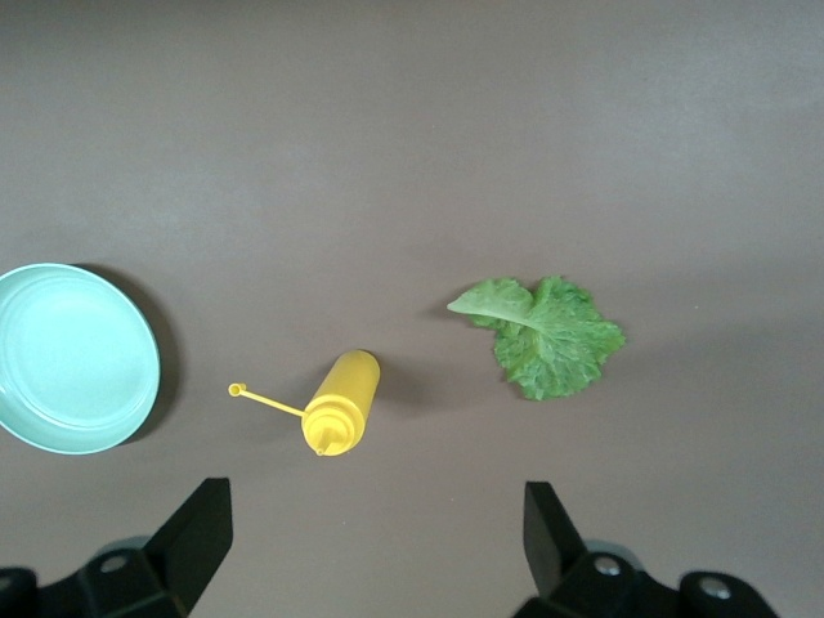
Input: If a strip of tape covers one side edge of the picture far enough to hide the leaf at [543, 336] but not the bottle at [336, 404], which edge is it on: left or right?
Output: Right
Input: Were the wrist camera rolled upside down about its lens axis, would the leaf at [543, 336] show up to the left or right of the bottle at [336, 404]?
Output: Left
